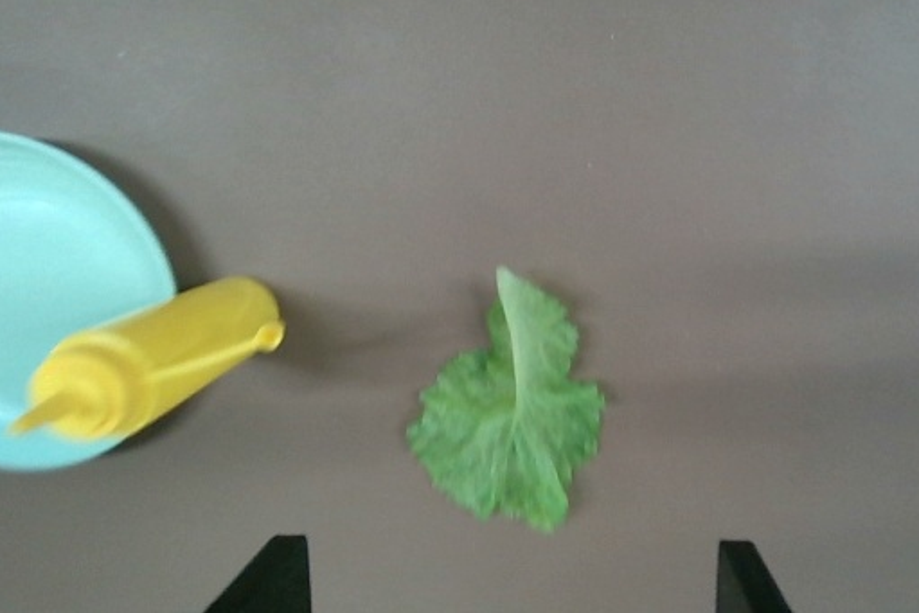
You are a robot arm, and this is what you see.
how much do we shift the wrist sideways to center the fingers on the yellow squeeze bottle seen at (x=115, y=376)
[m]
0.171 meters to the left
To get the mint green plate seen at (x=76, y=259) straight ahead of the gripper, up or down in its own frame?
up
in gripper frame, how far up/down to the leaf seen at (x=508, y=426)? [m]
0.047 meters down
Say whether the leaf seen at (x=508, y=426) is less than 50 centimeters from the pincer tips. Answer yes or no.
yes
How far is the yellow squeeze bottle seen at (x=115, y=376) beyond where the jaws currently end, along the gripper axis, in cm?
approximately 12.1 centimeters
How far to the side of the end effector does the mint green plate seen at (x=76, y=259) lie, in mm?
276 millimeters to the left
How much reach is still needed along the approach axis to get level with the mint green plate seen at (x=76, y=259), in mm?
approximately 255 millimeters
